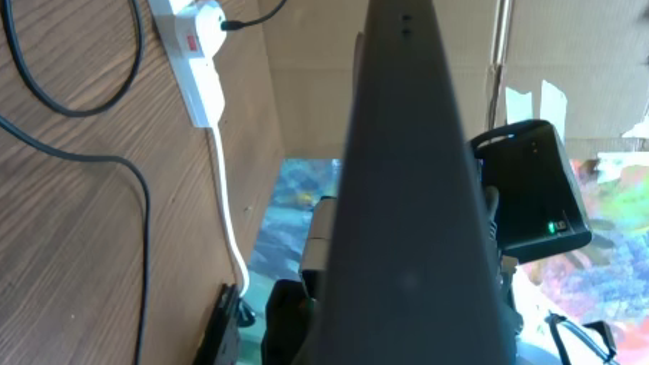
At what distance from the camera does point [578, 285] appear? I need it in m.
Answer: 1.208
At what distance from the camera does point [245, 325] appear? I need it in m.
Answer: 0.713
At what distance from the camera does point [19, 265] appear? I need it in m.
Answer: 0.331
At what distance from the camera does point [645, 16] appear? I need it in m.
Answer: 0.758
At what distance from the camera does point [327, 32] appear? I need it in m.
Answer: 0.847
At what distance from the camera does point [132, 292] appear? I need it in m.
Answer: 0.463
